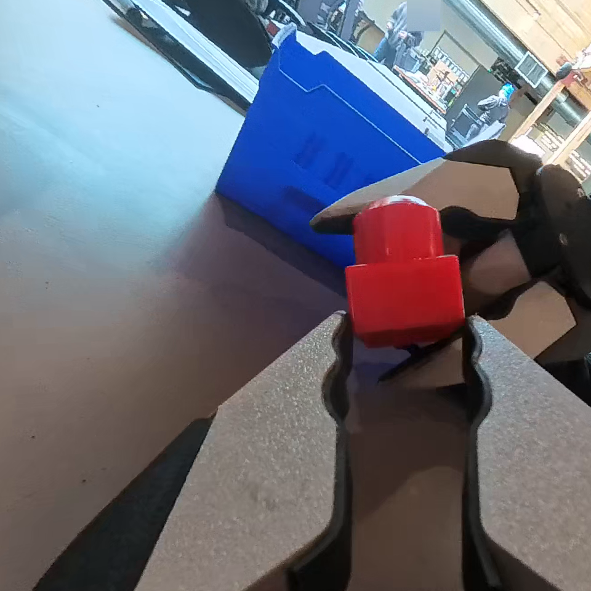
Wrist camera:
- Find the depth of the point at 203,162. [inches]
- The point at 203,162 sits about 16 in away.
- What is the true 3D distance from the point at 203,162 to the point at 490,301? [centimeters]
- Estimated: 26 cm.
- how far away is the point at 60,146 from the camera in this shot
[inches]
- 12 in from the camera.
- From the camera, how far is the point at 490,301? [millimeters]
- I'd say 223 mm.
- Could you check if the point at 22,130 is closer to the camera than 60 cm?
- Yes.
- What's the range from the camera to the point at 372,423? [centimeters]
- Roughly 26 cm from the viewpoint.
